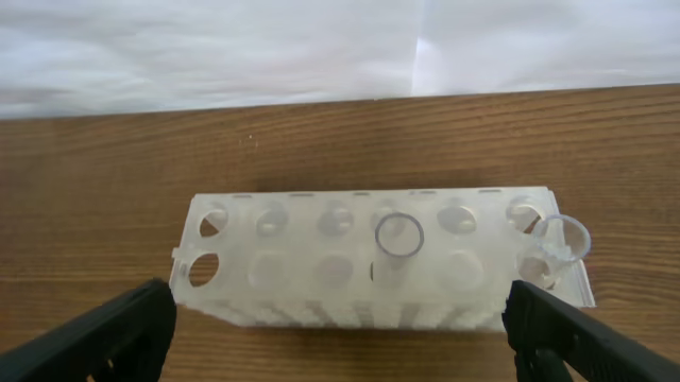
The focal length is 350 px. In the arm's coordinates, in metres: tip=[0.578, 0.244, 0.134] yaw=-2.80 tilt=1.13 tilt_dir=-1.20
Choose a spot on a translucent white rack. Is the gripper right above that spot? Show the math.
Translucent white rack: at (347, 259)
Where the gripper would land: (369, 352)
Gap right in the picture ≈ -0.005 m
Gap up in the picture ≈ 0.030 m
Picture right, in the arm's axes = (cos(yaw), sin(yaw)) = (cos(-2.80), sin(-2.80)) = (-0.942, -0.335)
Picture up, in the arm's axes = (-sin(yaw), cos(yaw)) = (0.335, -0.942)
Move = gap right * picture right + gap up * picture up = -0.005 * (-0.942, -0.335) + 0.030 * (0.335, -0.942) = (0.015, -0.027) m
Goal = tip + move = (0.578, 0.244) + (0.015, -0.027) = (0.593, 0.217) m
Distance to move = sqrt(0.015^2 + (-0.027)^2) = 0.031 m
Lined up (within 0.02 m)? 0.031 >= 0.02, so no
